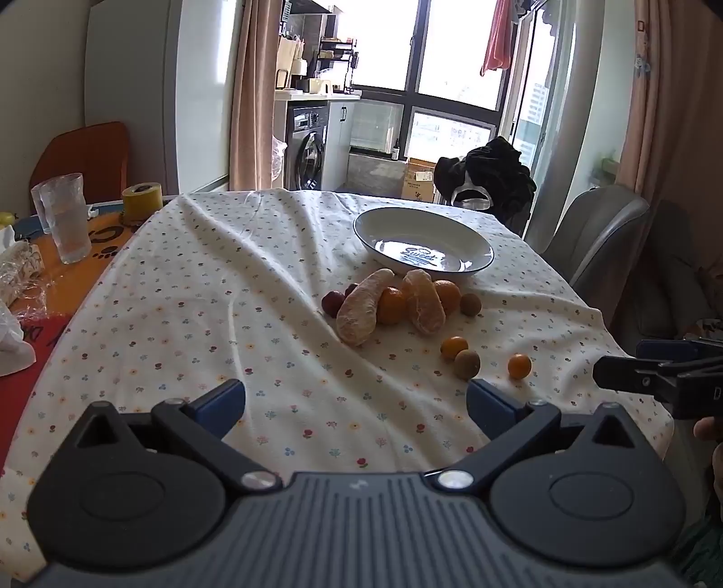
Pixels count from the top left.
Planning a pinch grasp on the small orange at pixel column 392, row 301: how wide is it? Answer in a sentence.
Width-wise, the small orange at pixel column 392, row 301 comes in at 3.0 cm.

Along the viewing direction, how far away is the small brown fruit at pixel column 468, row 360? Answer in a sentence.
The depth of the small brown fruit at pixel column 468, row 360 is 29.3 cm.

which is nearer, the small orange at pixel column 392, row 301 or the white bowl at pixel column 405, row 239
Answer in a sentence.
Comparing how far the small orange at pixel column 392, row 301 and the white bowl at pixel column 405, row 239 are from the camera, the nearer is the small orange.

